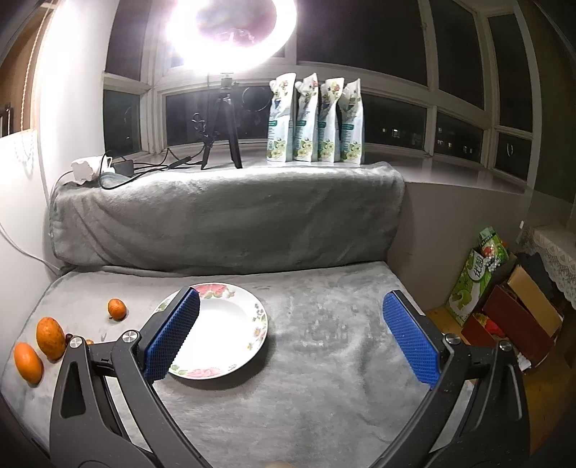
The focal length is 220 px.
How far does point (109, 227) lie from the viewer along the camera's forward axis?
13.41 inches

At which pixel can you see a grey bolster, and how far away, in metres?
(227, 216), 0.371 metres

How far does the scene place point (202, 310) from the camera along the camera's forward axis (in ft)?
1.067

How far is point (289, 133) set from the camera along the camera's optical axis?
0.497 metres

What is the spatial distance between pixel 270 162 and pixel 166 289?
372mm

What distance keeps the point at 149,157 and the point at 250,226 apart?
0.851 m

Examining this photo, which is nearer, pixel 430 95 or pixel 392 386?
pixel 392 386

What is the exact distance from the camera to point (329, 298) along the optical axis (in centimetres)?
36.5

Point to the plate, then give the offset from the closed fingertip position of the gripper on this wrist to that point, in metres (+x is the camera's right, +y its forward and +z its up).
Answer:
(220, 329), offset (-0.105, 0.165, -0.117)

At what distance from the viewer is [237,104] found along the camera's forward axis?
0.985 metres

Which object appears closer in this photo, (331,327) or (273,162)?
(331,327)

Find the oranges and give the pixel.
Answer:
[50, 337]

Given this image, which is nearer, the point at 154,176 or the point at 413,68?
the point at 154,176

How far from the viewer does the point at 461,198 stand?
0.437 metres

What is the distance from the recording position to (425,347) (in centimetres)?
6.5

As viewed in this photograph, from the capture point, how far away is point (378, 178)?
390 mm

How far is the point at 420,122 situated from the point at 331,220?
3.966ft

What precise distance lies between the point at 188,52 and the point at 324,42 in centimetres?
89.8

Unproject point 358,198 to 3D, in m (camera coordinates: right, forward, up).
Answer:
(0.126, 0.395, 0.053)

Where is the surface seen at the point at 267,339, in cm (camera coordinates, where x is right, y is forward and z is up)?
(-3.2, 28.7, -16.1)
